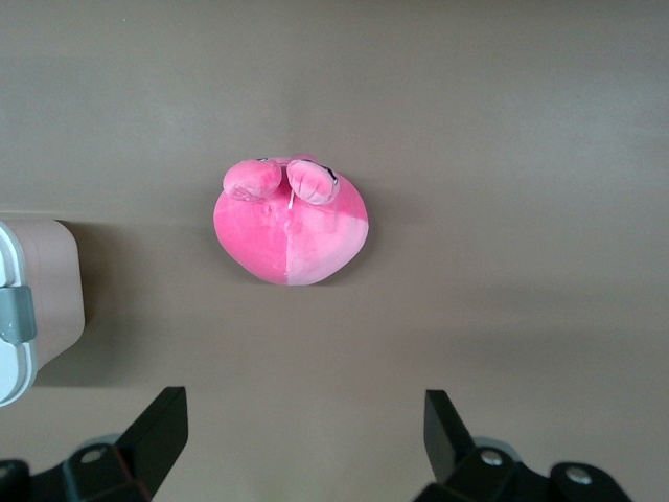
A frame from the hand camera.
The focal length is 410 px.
From the look of it, the toy at (292, 225) is 43.3 cm from the camera.
The toy at (292, 225) measures 18.8 cm across.
In the real scene, the toy at (292, 225) and the box at (47, 298) are separated by 33.8 cm, point to point.
